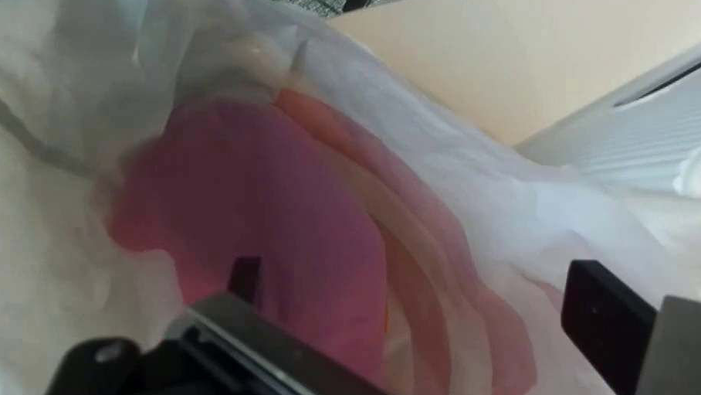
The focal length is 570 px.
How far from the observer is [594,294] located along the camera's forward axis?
0.151m

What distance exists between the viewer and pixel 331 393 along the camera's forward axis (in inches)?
3.41

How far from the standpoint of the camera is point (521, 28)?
34.4 centimetres

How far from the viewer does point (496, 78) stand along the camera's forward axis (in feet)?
1.114

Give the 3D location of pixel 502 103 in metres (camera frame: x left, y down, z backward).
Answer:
(-0.088, -0.055, -0.339)

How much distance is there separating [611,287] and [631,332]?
14 millimetres

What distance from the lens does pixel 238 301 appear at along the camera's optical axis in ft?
0.381

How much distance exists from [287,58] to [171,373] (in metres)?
0.155

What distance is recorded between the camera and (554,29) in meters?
0.348

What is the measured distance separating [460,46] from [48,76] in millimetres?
230

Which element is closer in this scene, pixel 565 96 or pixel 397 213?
pixel 397 213

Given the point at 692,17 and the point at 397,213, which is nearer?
the point at 397,213

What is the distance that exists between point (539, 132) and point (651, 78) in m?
0.072

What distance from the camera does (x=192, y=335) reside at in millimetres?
108

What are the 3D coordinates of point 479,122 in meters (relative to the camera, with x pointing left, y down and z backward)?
(-0.074, -0.043, -0.336)

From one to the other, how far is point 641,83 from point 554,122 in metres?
0.054

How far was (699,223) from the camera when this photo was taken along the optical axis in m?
0.170

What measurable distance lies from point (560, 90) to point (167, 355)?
303mm

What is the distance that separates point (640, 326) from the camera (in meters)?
0.133

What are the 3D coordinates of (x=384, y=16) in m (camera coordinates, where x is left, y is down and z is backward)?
(-0.019, -0.103, -0.325)
